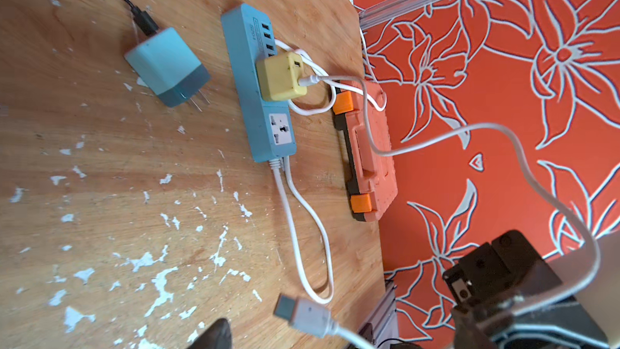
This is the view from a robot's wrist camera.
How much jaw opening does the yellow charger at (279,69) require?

5.0 centimetres

